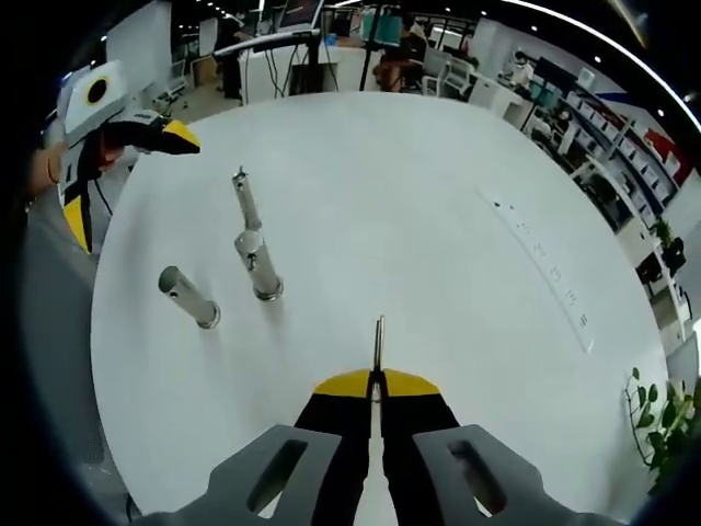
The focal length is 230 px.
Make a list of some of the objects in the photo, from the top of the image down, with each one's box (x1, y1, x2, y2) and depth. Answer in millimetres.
- silver metal cylinder: [232, 167, 262, 231], 206 mm
- silver metal cylinder: [234, 230, 284, 301], 129 mm
- silver metal cylinder: [159, 266, 220, 329], 107 mm

